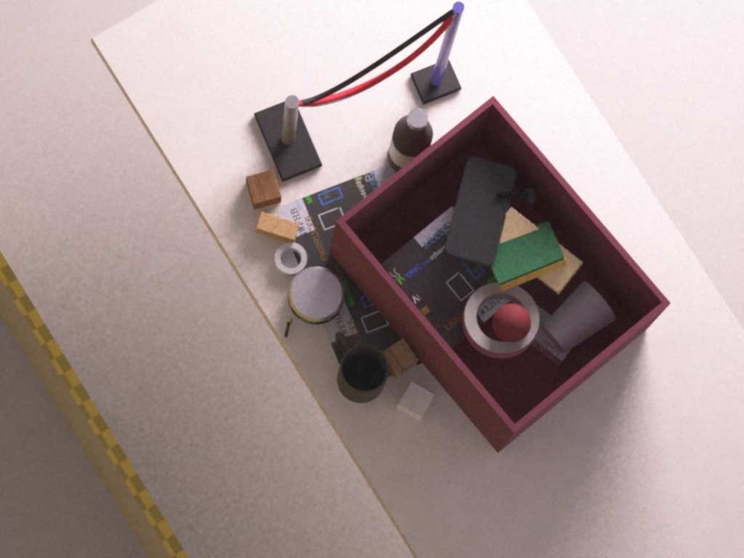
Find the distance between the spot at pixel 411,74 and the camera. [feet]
about 13.2 feet
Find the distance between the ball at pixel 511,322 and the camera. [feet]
about 12.4 feet
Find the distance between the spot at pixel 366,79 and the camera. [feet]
about 13.3 feet
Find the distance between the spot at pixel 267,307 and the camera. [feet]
about 13.0 feet
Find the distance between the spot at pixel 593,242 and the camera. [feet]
about 12.7 feet
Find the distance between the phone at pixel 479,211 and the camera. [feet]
about 12.6 feet
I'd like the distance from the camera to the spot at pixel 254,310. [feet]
about 15.1 feet
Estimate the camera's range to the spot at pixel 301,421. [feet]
about 15.0 feet
